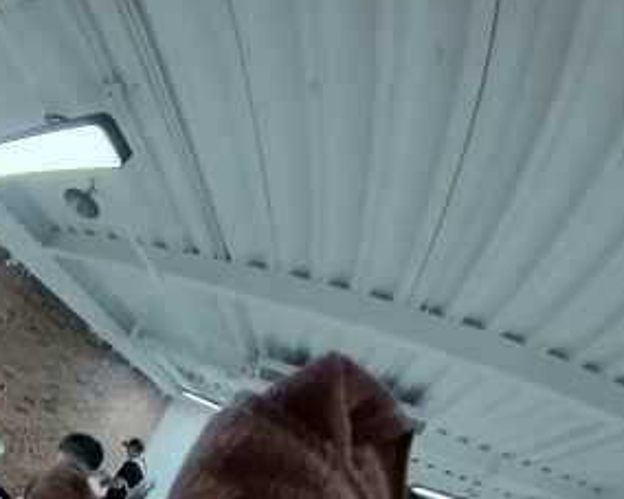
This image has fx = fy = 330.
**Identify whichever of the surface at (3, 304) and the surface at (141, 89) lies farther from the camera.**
the surface at (3, 304)

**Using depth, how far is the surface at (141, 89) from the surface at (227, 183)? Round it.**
2 feet

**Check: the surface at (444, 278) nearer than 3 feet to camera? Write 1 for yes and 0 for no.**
0

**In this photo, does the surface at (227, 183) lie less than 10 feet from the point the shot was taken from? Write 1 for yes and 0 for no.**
1

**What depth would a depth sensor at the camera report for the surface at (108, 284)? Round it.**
9 feet

